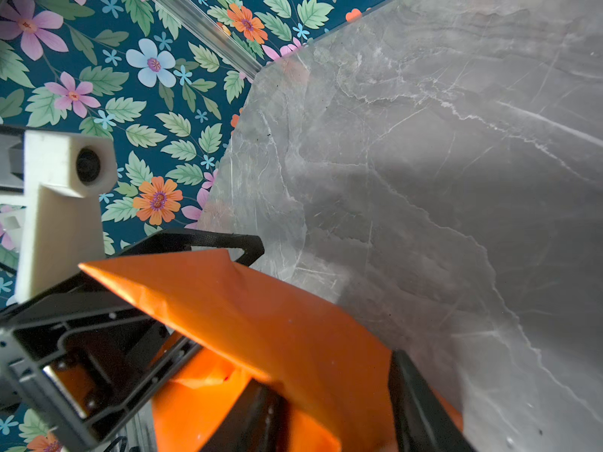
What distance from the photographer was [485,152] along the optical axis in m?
0.18

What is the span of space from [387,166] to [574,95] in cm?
14.3

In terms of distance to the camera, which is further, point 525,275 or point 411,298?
point 411,298

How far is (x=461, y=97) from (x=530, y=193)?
0.344ft

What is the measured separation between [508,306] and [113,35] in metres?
0.76

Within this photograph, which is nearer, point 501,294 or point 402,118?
point 501,294

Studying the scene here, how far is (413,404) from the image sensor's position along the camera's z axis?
65mm

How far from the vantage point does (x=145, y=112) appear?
60.1cm

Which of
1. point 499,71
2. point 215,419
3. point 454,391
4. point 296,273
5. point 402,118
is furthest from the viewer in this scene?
point 296,273

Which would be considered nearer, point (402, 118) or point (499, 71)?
point (499, 71)

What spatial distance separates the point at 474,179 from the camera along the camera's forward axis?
179 mm

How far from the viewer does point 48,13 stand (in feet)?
1.64

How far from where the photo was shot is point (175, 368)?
0.423 feet

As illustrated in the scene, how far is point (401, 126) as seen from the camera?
0.815 ft

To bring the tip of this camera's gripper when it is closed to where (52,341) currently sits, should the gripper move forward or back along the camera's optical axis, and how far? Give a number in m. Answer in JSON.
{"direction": "forward", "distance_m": 0.023}

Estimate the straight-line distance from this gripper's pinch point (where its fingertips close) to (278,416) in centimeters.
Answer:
2.4

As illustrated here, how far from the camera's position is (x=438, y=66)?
23.4 cm

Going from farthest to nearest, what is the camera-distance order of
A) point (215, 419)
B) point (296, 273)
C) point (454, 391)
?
point (296, 273), point (454, 391), point (215, 419)

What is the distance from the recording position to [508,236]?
0.15 meters

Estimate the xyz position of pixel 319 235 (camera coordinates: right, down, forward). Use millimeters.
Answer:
(24, 10, 295)

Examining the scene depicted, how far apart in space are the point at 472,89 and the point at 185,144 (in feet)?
2.05

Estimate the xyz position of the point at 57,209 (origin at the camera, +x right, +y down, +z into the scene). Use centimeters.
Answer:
(-12.9, -0.9, 15.5)

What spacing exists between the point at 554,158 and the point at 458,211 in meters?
0.07

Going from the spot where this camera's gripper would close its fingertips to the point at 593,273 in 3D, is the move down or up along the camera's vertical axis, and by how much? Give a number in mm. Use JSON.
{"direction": "up", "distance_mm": 23}

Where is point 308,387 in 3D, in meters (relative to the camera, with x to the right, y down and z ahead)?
(0.003, 0.045, 0.077)

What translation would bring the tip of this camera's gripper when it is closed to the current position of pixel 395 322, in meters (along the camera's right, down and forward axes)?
(0.064, 0.025, 0.102)

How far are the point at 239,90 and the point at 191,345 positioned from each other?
700 millimetres
